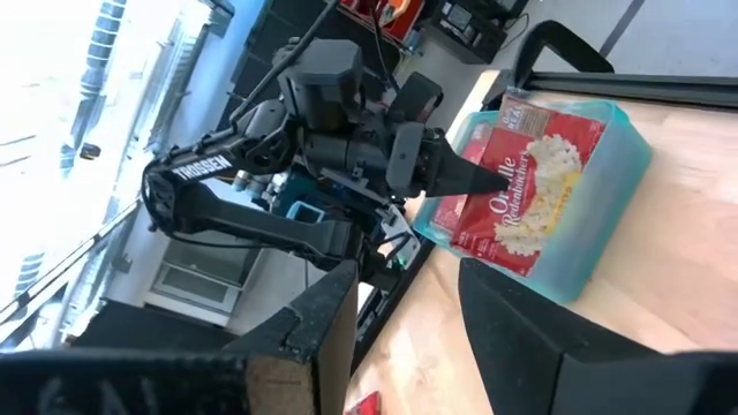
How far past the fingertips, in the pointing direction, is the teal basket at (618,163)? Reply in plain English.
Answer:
Ignoring sideways offset, the teal basket at (618,163) is ahead of the fingertips along the approach axis by 214 millimetres.
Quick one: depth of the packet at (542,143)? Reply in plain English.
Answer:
Along the camera's viewing axis, the packet at (542,143) is 355 millimetres out.
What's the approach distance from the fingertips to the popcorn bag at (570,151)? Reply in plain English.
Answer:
The gripper's remaining advance to be level with the popcorn bag at (570,151) is 239 millimetres.
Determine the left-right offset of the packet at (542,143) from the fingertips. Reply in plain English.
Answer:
The side-to-side move that centers the gripper on the packet at (542,143) is 154 millimetres to the right.
